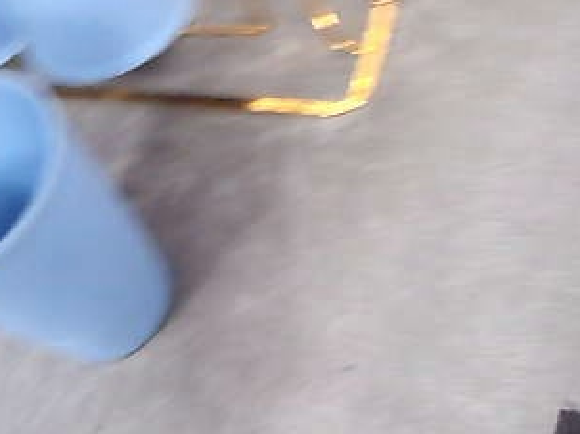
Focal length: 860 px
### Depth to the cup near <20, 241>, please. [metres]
0.259

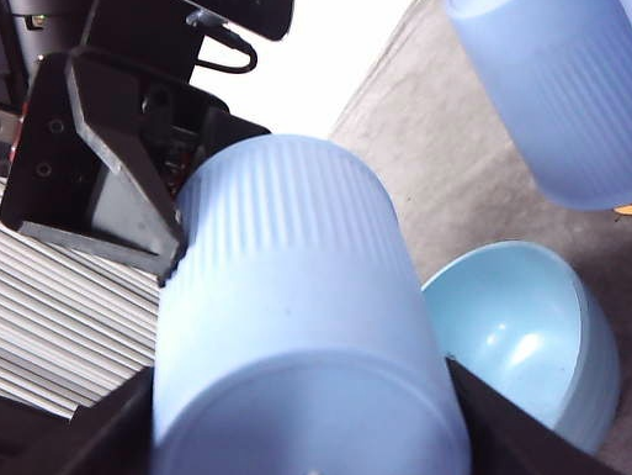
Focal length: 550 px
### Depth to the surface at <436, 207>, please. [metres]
0.453

